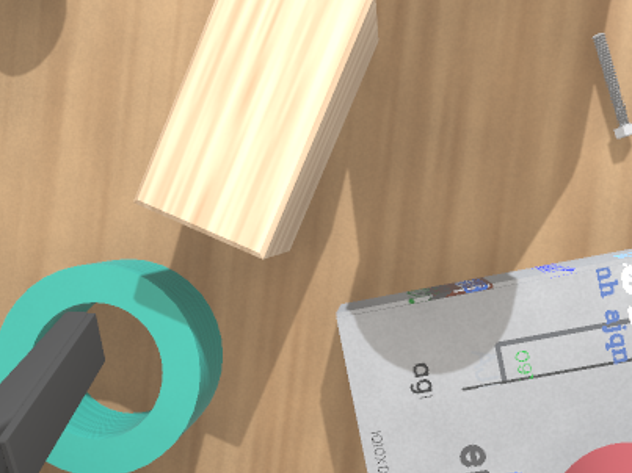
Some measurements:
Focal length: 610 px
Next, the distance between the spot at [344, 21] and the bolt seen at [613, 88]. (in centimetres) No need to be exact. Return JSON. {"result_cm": 7}
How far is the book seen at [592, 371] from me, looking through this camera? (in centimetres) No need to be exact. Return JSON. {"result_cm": 13}
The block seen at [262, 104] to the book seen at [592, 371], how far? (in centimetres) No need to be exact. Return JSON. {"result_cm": 9}
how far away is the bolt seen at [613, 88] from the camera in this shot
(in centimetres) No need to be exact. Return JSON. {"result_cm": 14}
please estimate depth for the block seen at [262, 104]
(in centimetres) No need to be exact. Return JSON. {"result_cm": 12}
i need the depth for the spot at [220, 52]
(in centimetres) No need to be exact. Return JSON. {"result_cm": 12}
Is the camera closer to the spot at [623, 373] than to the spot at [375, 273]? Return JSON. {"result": true}
